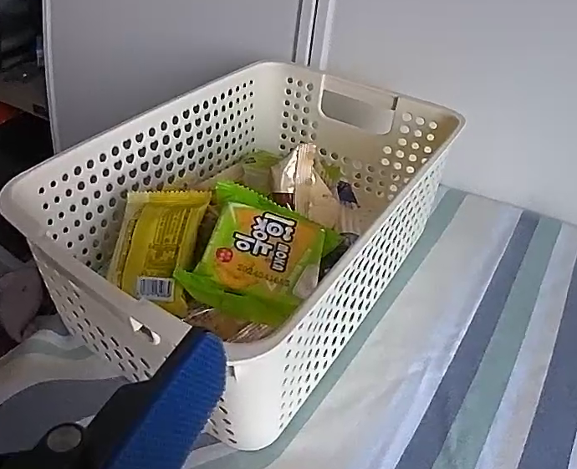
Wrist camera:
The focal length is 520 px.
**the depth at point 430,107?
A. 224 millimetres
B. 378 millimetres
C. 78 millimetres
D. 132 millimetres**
B

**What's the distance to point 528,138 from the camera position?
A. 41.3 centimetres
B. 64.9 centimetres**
A

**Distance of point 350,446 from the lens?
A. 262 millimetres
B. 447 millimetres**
A

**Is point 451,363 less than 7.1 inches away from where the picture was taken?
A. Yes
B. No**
B

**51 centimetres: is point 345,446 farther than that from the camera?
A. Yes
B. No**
B

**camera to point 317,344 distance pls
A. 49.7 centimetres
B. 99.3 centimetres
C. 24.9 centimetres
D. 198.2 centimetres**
C

